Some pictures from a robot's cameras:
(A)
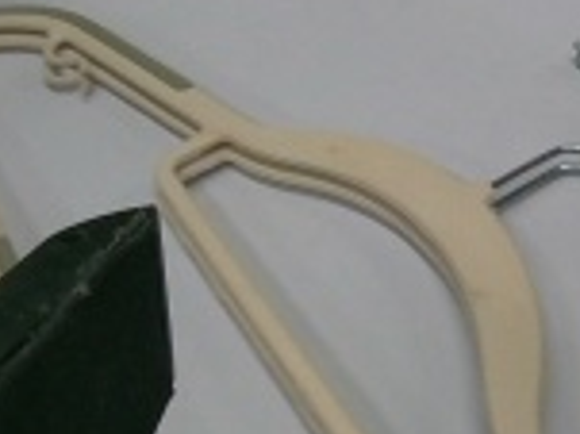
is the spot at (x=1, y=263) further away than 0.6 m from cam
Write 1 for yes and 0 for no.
0
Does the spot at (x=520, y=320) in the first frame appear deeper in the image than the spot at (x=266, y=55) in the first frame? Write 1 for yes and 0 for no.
0
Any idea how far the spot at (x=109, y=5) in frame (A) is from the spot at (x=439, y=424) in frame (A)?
0.229 m
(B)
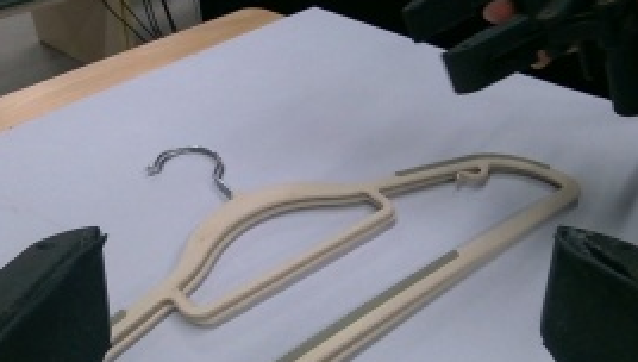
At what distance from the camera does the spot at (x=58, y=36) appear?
1.840 m
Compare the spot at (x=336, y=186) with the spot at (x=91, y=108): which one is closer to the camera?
The spot at (x=336, y=186)
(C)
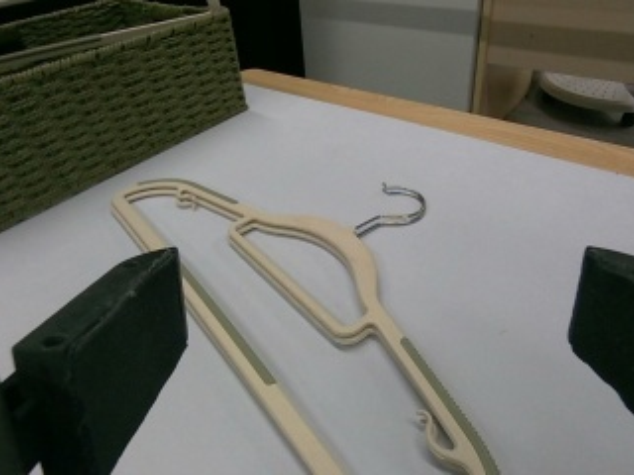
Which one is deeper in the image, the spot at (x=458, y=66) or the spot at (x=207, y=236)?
The spot at (x=458, y=66)
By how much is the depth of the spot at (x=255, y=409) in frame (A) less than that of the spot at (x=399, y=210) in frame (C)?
0.149 m
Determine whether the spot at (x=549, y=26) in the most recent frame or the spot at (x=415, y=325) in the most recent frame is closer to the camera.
The spot at (x=415, y=325) in the most recent frame
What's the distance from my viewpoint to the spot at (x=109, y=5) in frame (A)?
0.350 m
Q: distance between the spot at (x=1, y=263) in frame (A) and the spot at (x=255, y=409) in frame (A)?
0.093 m
